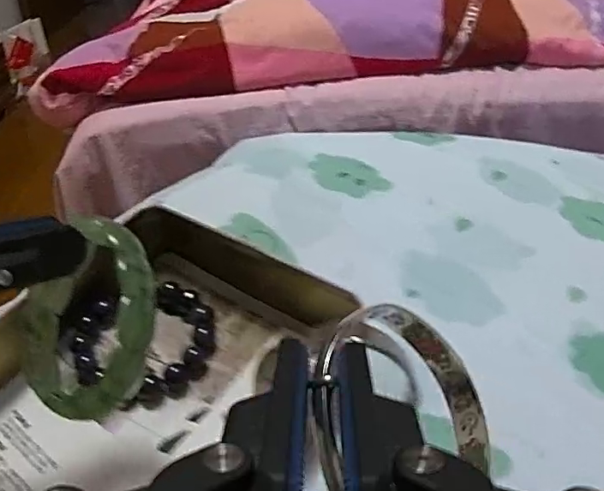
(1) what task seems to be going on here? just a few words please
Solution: picking up or sorting bracelets
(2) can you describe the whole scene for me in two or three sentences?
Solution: a gripper with dark jaws is holding a shiny silver-coloured bangle over a white surface with a green flower pattern. to the left there's an open box with a dark beaded bracelet in it, and a green bangle hangs from another dark jaw-like part in front of it. behind that is what looks like a bed with pink bedding and a colourful patchwork-style cover.
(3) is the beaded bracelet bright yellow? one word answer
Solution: no
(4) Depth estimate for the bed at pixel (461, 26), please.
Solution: Close to 86.3 cm.
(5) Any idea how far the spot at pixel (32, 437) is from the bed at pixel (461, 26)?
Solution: It's about 91.0 cm.
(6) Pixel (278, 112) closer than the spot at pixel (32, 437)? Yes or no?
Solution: no
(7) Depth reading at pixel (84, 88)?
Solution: Its depth is about 86.6 cm.
